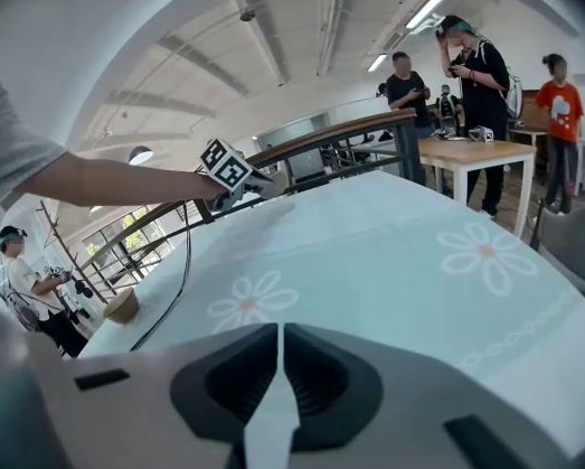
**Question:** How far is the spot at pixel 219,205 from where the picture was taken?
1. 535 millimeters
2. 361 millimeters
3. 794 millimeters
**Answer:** 2

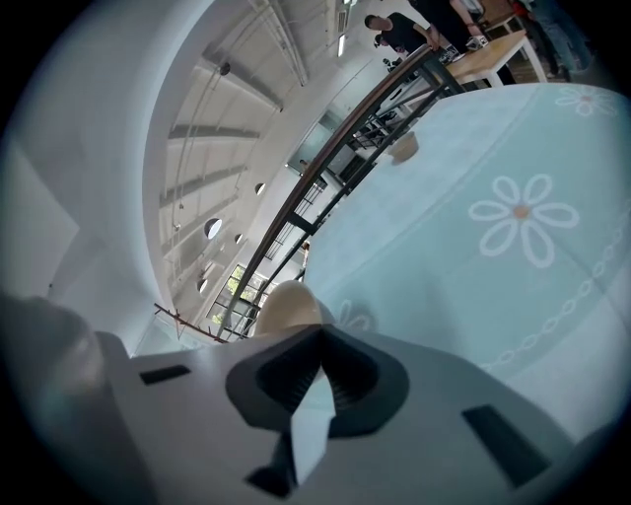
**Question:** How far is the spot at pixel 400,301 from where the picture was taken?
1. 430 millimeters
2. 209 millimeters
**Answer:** 2

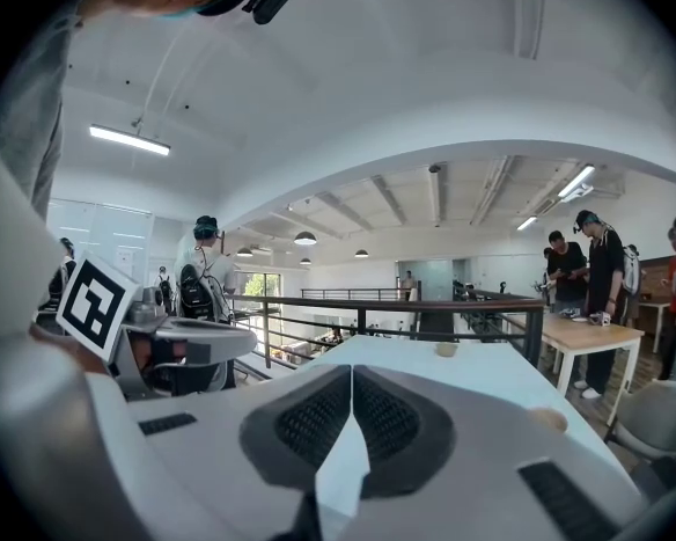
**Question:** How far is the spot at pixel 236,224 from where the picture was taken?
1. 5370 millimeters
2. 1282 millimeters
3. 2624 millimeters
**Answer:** 3

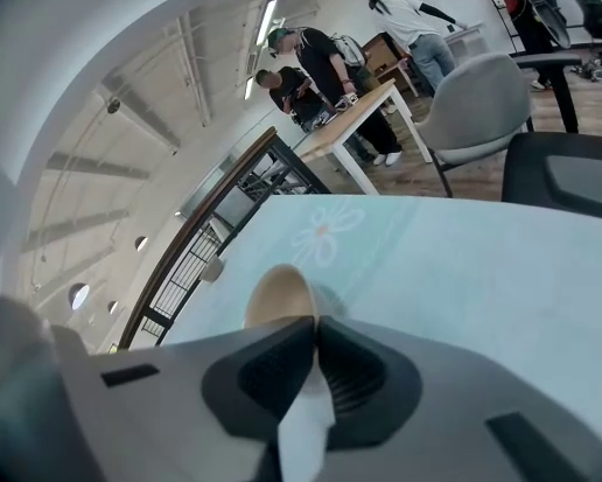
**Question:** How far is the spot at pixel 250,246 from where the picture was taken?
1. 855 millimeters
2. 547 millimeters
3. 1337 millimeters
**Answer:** 2

